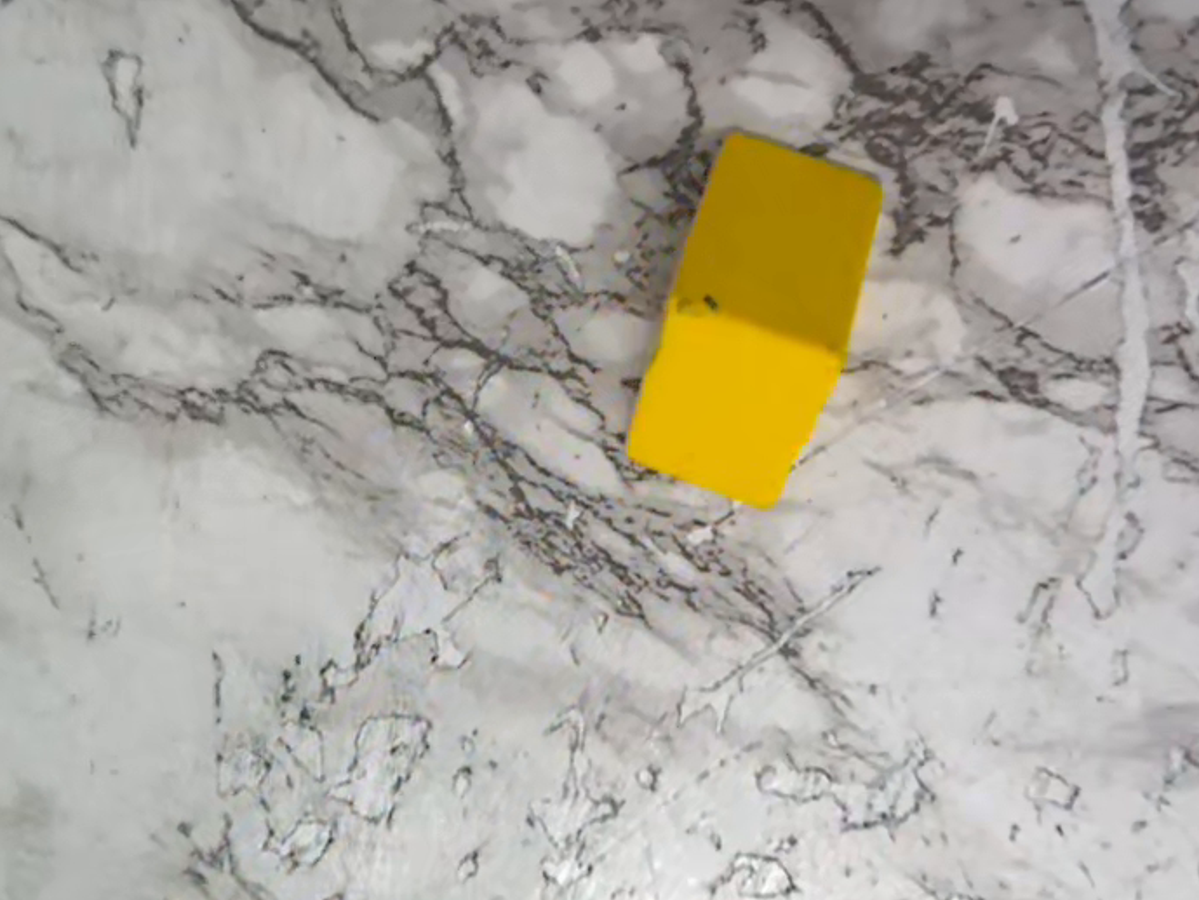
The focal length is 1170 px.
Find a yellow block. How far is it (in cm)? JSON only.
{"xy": [754, 347], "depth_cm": 18.6}
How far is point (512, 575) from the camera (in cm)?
22.7
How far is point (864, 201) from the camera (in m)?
0.20
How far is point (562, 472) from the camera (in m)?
0.22
